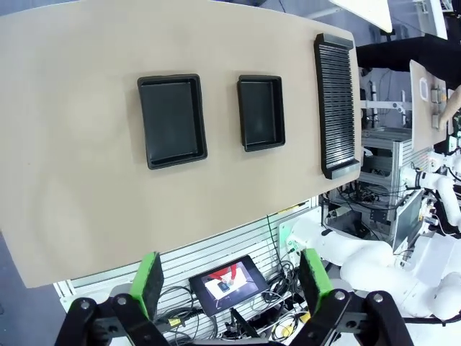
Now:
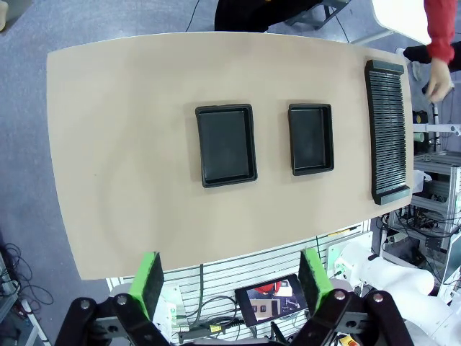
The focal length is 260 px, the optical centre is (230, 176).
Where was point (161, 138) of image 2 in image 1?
[100, 116]
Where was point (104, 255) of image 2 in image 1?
[46, 257]
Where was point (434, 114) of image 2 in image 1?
[372, 92]
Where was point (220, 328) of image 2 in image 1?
[179, 320]
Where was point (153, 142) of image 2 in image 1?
[91, 120]
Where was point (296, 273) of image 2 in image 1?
[249, 254]
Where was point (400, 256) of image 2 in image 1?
[343, 230]
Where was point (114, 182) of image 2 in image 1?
[49, 171]
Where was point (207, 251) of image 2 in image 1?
[155, 241]
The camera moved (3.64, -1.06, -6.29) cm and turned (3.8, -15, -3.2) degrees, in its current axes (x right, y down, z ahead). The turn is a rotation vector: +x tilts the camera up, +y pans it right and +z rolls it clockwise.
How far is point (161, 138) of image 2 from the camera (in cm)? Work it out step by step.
Same point in image 1: (100, 116)
Lens distortion: too large to triangulate
Depth by eye ≈ 59.4 cm
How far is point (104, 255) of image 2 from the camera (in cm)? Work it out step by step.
Same point in image 1: (46, 257)
Lens distortion: too large to triangulate
Depth by eye ≈ 59.4 cm
